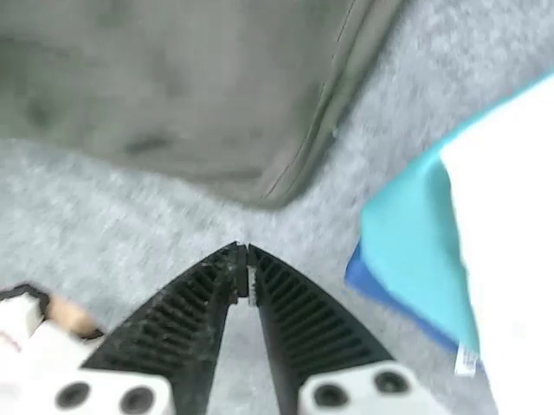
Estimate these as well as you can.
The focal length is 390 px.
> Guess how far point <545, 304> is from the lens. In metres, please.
It's 0.150 m away.
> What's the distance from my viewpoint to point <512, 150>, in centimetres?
Its depth is about 12.9 cm.
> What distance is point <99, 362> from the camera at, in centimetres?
Estimated at 8.2 cm.
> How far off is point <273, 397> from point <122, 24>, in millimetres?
approx 245 mm
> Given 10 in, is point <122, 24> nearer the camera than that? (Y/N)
Y
